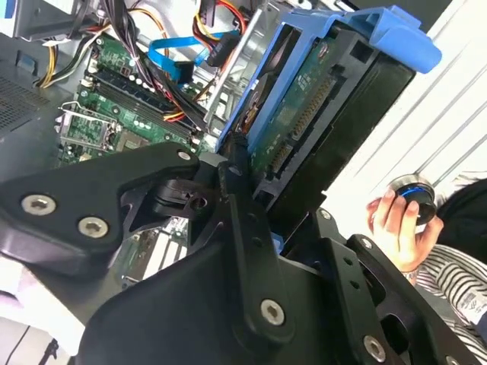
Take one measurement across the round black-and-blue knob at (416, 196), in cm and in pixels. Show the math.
Physical span ≈ 7.3 cm
Edges: (402, 176), (432, 218)
Span in pixels = √((432 - 402)² + (218 - 176)²) = 52 px
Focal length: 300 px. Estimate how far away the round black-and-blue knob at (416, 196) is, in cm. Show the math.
Depth = focal length · physical span / span in pixels = 300 · 7.3 / 52 = 42.1 cm
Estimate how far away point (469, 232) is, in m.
0.736
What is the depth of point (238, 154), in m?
0.134
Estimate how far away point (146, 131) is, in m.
0.416
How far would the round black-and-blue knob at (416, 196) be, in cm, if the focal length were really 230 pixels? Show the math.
Depth = focal length · physical span / span in pixels = 230 · 7.3 / 52 = 32.3 cm
